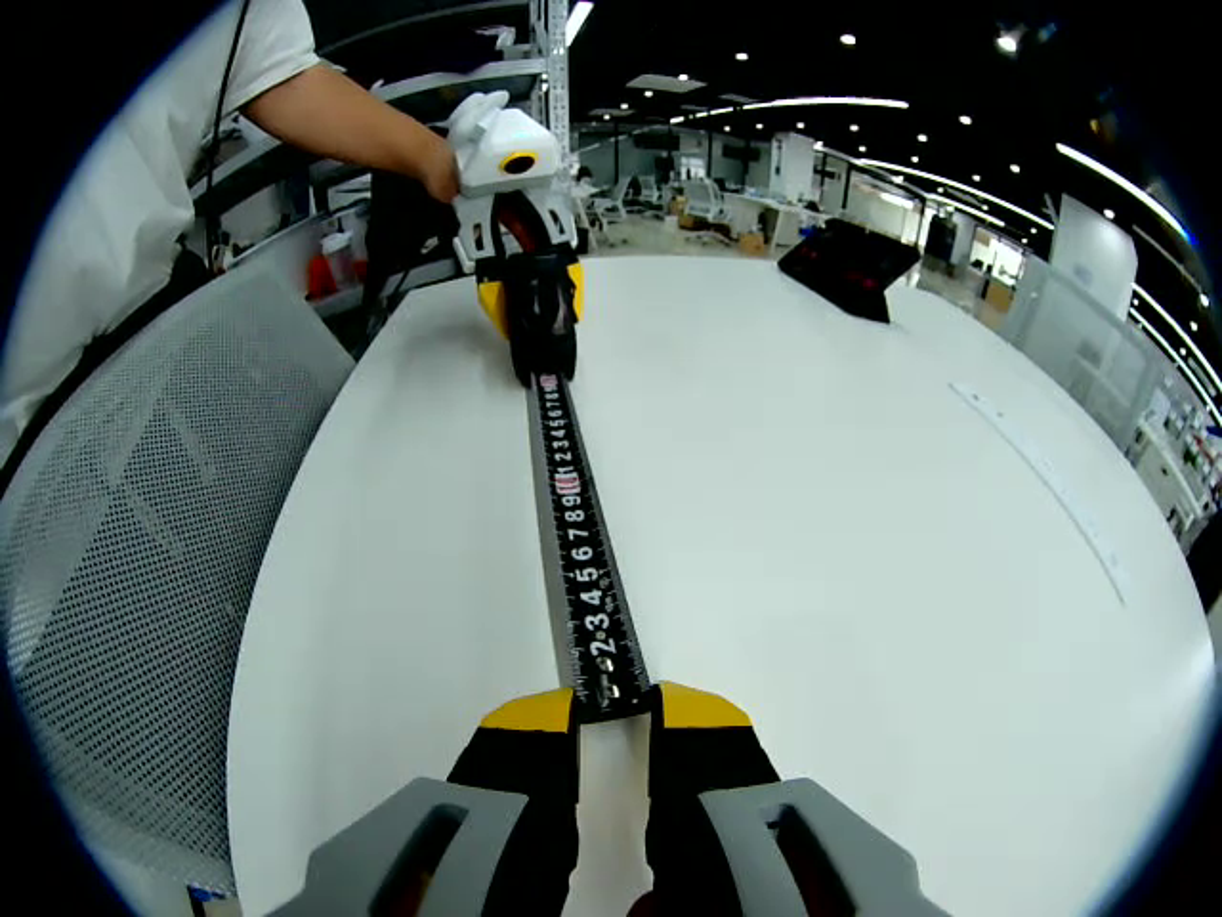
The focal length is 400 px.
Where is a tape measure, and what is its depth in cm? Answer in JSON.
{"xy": [596, 635], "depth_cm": 12.6}
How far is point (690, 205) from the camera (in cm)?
341.1
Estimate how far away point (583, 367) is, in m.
0.276
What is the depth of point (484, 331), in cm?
32.9
